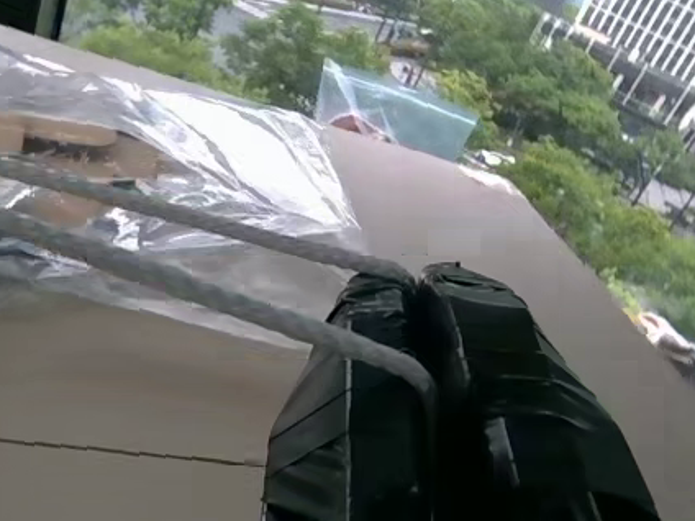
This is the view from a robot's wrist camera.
(1) Estimate how far from the lens the spot at (423, 392) is. I need it in mm.
Solution: 66 millimeters.
(2) Determine the distance from the spot at (546, 384) to the spot at (387, 274). I need it in mm.
Solution: 28 millimeters.
(3) The spot at (149, 264) to the spot at (68, 246), how far? I need it in mm.
Solution: 9 millimeters.
